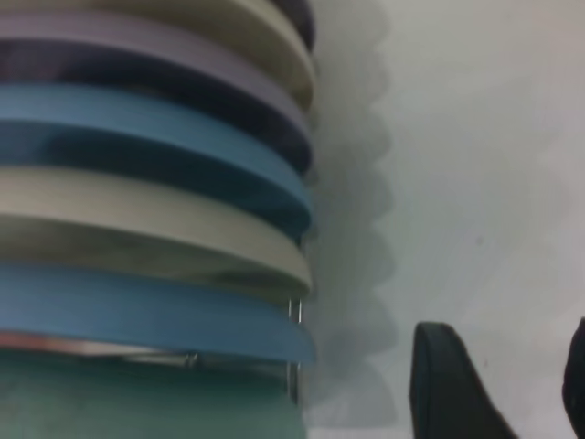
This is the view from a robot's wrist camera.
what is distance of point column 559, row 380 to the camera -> 0.257 m
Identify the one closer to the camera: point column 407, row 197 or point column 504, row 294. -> Point column 504, row 294
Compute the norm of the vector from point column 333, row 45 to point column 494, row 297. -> 0.197 m
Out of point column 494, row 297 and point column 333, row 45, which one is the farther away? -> Point column 333, row 45
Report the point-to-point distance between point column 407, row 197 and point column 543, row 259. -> 0.080 m
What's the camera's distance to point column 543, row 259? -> 0.271 m
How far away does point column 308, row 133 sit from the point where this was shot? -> 0.286 m
